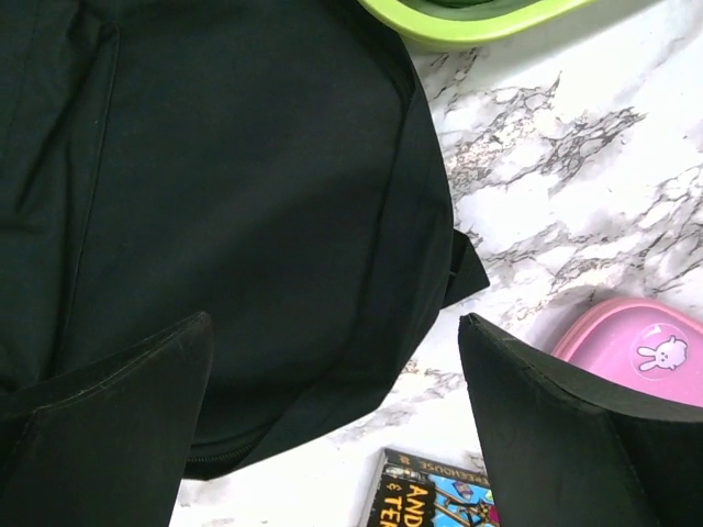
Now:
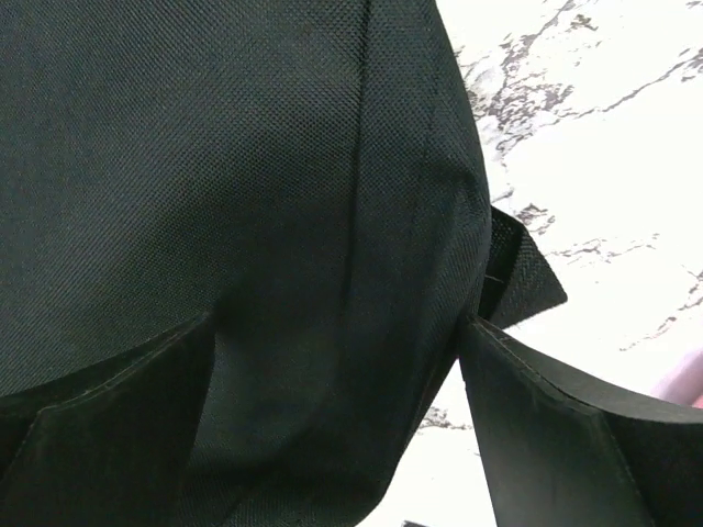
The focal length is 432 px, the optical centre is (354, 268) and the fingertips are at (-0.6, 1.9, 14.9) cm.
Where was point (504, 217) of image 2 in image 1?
[457, 234]
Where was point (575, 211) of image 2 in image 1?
[493, 235]
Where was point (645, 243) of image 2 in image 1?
[528, 255]
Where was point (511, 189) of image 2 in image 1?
[460, 221]
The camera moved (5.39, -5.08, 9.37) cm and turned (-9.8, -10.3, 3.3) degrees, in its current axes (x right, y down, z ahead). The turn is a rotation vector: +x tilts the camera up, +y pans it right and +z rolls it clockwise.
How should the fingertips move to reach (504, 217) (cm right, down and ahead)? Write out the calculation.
Same point in image 1: (457, 234)
Lens distortion: small
With the camera's turn undone = (457, 234) rotated by (9.8, 10.3, -3.3) degrees = (544, 144)
Shift in y = 144 − 217 = -73 px
Pixels from centre = 144 − 268 = -124 px
Depth = (focal length × move down − pixels from centre × move ahead) / shift = (432 × (-5.08) − (-124) × 9.37) / (-73) = (-2194.56 − (-1161.88)) / (-73) = -1032.68 / (-73) = 14.1 cm
Right of the camera = (x − centre x) × depth / focal length = (504 − 354) × 14.1 / 432 = 4.9 cm
Down from the camera = (y − centre y) × depth / focal length = (217 − 268) × 14.1 / 432 = -1.7 cm
From the fingertips = (right, down, depth) − fingertips = (4.9, -1.7, 14.1) − (-0.6, 1.9, 14.9) = (5.5, -3.6, -0.8) cm
Is that point where the fingertips would close? no
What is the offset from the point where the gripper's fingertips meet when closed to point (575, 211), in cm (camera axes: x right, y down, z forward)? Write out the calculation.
Same point in image 1: (493, 235)
Lens distortion: small
With the camera's turn undone = (493, 235) rotated by (9.8, 10.3, -3.3) degrees = (587, 142)
Shift in y = 142 − 211 = -69 px
Pixels from centre = 142 − 268 = -126 px
Depth = (focal length × move down − pixels from centre × move ahead) / shift = (432 × (-5.08) − (-126) × 9.37) / (-69) = (-2194.56 − (-1180.62)) / (-69) = -1013.94 / (-69) = 14.7 cm
Right of the camera = (x − centre x) × depth / focal length = (575 − 354) × 14.7 / 432 = 7.5 cm
Down from the camera = (y − centre y) × depth / focal length = (211 − 268) × 14.7 / 432 = -1.9 cm
From the fingertips = (right, down, depth) − fingertips = (7.5, -1.9, 14.7) − (-0.6, 1.9, 14.9) = (8.1, -3.8, -0.2) cm
Is that point where the fingertips would close? no
